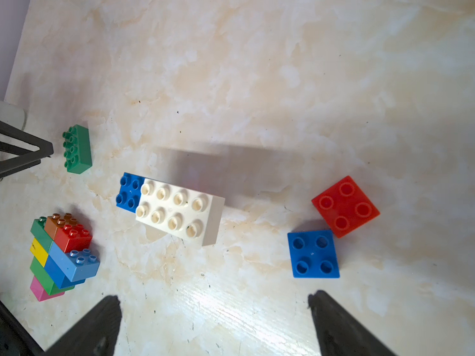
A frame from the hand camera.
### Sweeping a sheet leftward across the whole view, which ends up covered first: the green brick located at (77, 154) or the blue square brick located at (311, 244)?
the blue square brick

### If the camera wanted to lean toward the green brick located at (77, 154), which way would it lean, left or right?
left

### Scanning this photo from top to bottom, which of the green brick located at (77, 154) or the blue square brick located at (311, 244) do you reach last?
the blue square brick

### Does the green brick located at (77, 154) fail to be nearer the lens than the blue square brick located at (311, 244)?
yes

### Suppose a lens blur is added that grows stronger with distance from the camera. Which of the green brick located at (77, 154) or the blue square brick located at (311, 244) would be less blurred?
the blue square brick

